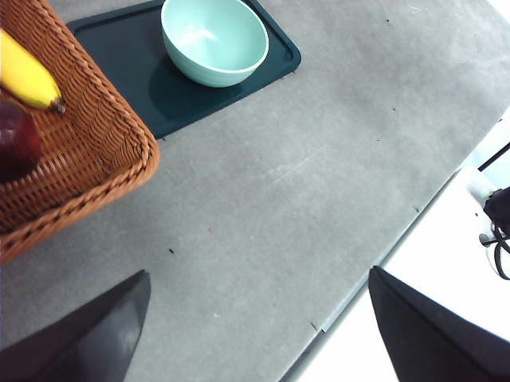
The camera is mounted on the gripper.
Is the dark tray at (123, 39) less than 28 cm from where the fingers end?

no

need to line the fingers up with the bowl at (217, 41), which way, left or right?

left

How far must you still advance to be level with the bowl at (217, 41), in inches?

about 15.4 in

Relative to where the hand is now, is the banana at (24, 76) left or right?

left

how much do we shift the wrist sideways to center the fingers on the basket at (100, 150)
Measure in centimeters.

left 15.2 cm

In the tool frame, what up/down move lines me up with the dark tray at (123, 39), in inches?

up 3.5 in

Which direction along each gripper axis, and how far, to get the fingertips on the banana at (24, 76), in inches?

left 7.9 in / up 2.2 in / forward 8.6 in

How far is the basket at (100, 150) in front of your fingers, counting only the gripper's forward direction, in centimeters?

about 22.8 cm

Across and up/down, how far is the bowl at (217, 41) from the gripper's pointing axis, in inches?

left 2.2 in / up 3.5 in

